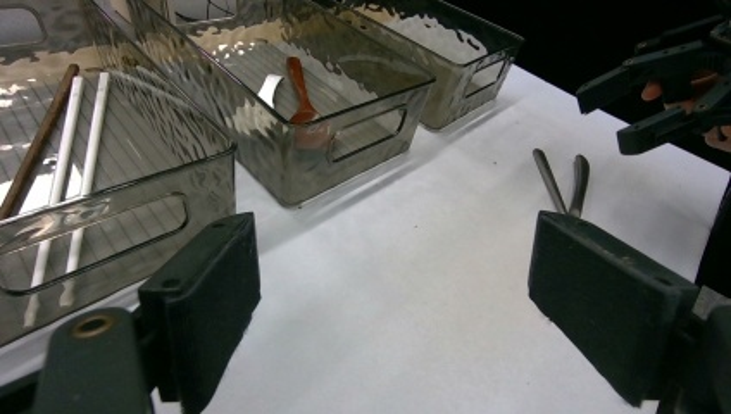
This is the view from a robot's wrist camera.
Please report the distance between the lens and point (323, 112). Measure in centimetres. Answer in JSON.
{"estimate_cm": 38.0}
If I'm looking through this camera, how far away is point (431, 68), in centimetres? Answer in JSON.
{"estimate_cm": 36.2}
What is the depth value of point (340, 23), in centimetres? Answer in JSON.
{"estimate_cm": 36.9}
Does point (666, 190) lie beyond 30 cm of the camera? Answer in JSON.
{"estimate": true}
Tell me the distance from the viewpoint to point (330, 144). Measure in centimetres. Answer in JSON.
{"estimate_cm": 26.5}
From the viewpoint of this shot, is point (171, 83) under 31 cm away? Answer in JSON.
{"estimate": true}
